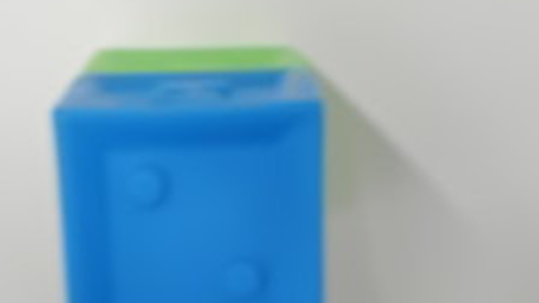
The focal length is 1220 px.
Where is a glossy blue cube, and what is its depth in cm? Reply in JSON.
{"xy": [188, 147], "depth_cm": 23.9}
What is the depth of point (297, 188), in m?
0.241
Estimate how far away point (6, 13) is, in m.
0.335
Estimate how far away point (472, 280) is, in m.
0.357
